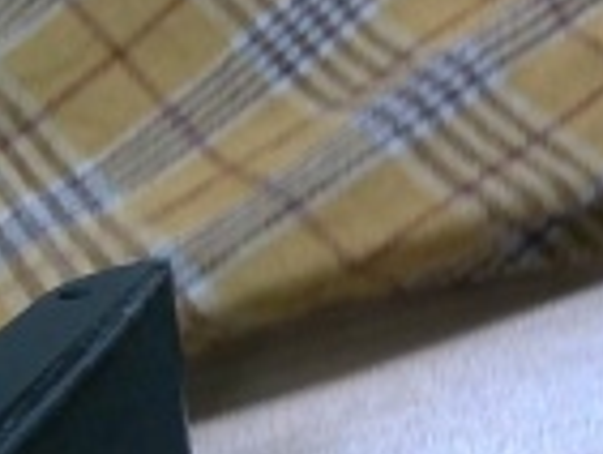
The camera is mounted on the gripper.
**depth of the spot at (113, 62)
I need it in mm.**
149 mm

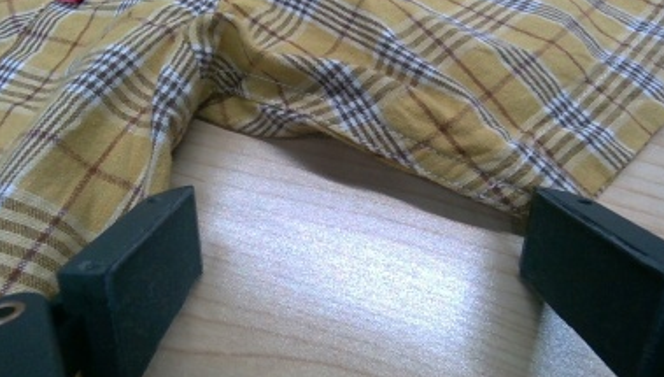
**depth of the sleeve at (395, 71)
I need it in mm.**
111 mm

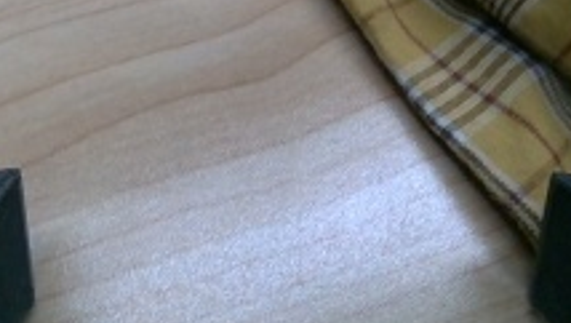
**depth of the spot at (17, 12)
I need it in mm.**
124 mm

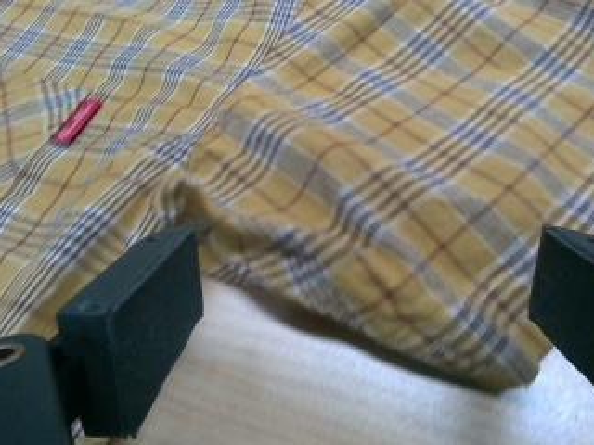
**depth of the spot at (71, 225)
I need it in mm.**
130 mm

